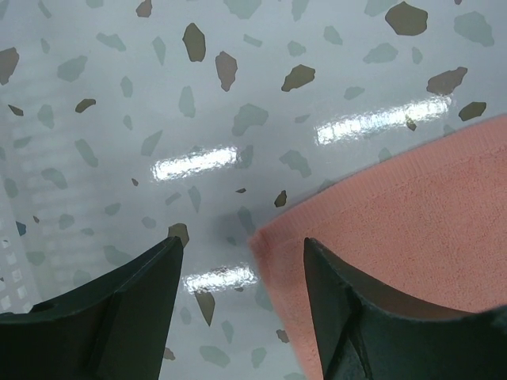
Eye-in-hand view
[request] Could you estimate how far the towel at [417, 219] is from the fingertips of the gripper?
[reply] Approximately 0.100 m.
